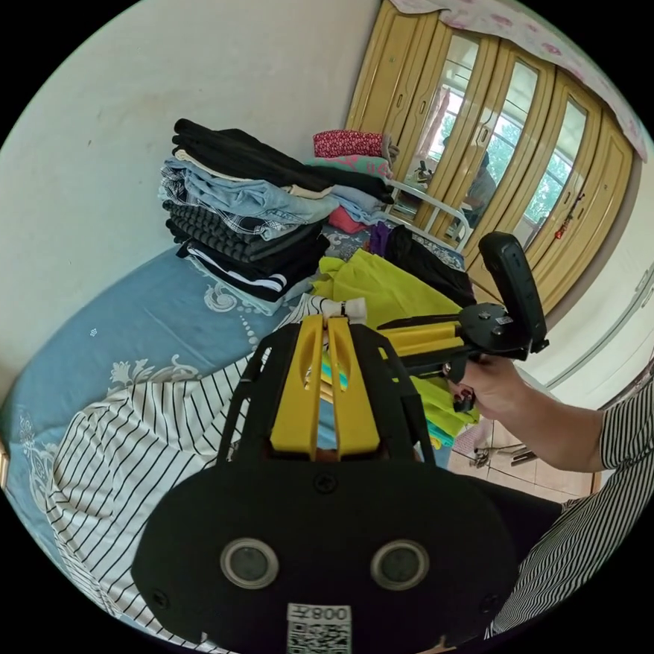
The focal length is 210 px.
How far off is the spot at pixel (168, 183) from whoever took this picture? 430 mm.
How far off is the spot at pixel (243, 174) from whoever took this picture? 375 mm.
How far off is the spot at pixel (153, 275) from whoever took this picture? 618 mm.
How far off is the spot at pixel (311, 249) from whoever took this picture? 729 mm.
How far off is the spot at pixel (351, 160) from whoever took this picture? 870 mm.
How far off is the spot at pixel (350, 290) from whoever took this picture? 458 mm.
